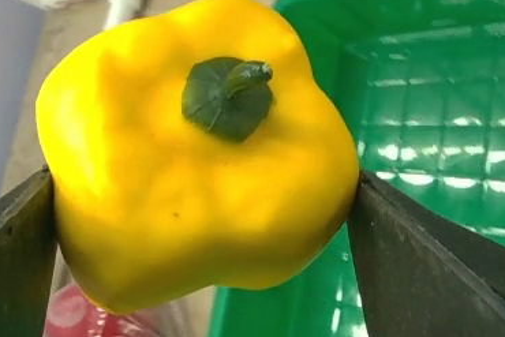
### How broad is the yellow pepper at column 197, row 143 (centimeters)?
6.3

